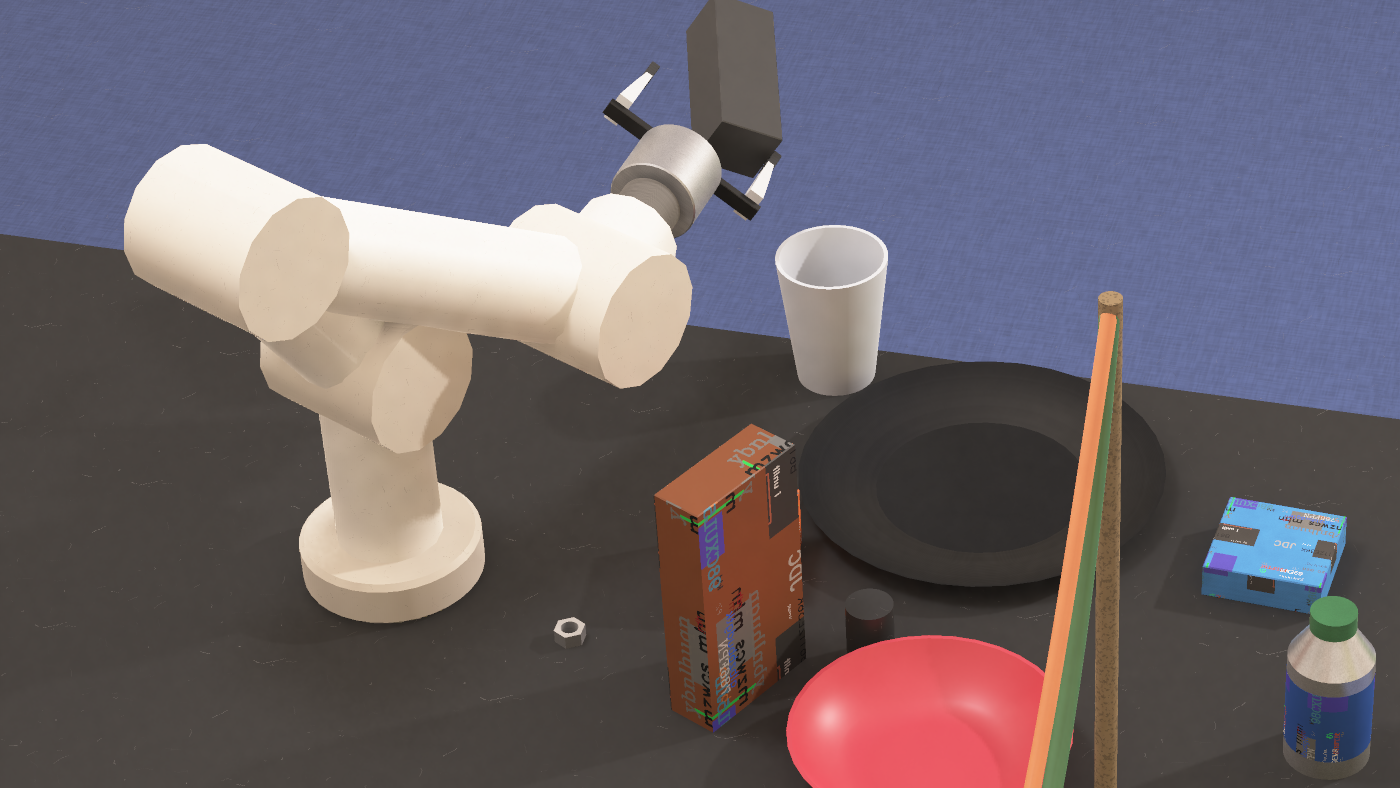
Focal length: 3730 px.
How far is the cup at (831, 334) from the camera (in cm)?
274.3
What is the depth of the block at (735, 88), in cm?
275.5
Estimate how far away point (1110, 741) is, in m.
2.267
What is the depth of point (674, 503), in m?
2.373
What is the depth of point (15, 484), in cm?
273.2
